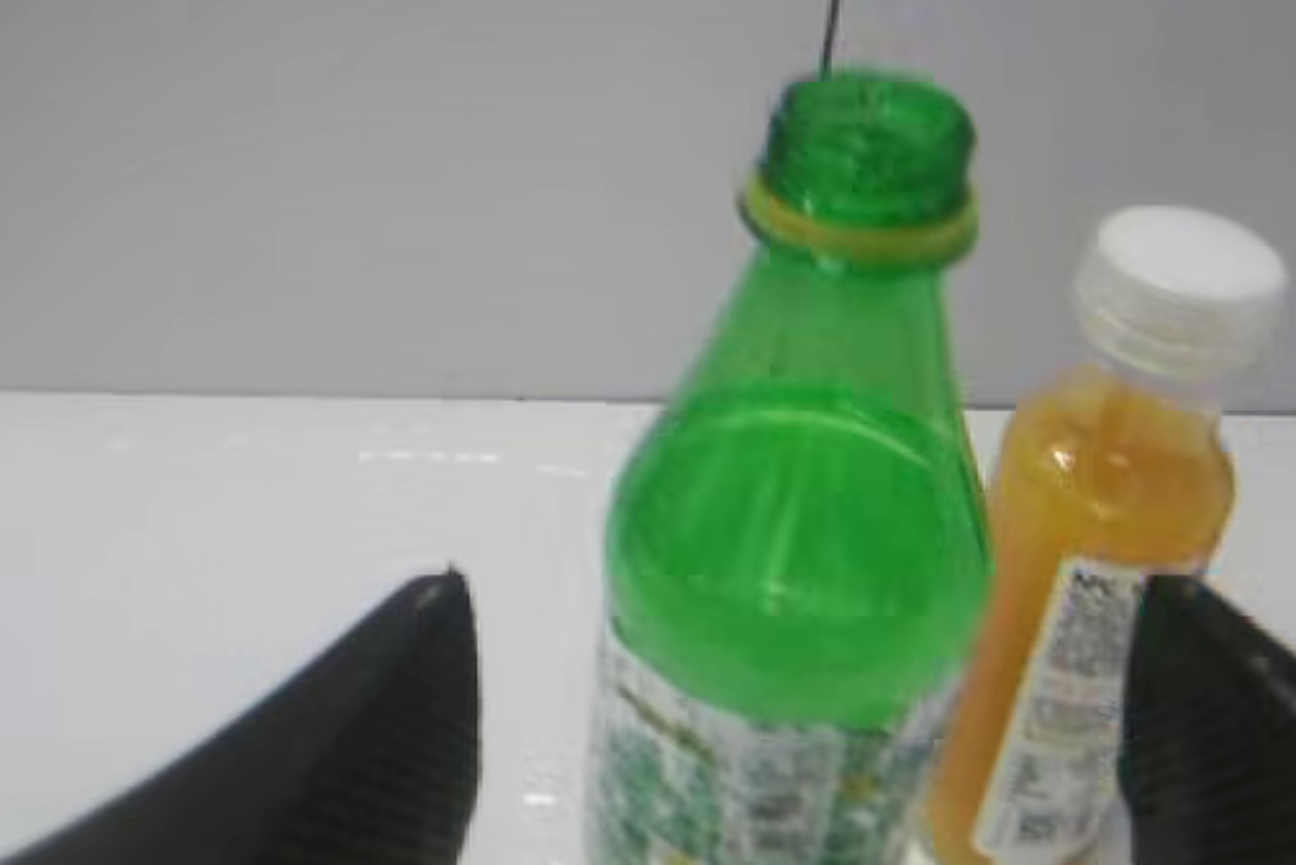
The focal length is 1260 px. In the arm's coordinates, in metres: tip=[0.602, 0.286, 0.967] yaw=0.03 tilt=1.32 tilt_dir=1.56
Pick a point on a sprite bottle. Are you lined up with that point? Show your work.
Sprite bottle: pixel (796, 601)
Where the gripper would land, going straight down: below the picture
Error right in the picture ≈ 0.005 m
Error up in the picture ≈ 0.041 m
Picture right, in the arm's axes = (cos(yaw), sin(yaw)) = (cos(0.03), sin(0.03)) = (1.000, 0.030)
Picture up, in the arm's axes = (-sin(yaw), cos(yaw)) = (-0.030, 1.000)
Move = error right × picture right + error up × picture up = 0.005 × (1.000, 0.030) + 0.041 × (-0.030, 1.000) = (0.004, 0.041) m
New position = tip + move = (0.602, 0.286) + (0.004, 0.041) = (0.606, 0.327) m
Length of the move = √(0.004² + 0.041²) = 0.041 m
Lined up (within 0.02 m)? 0.041 ≥ 0.02, so no
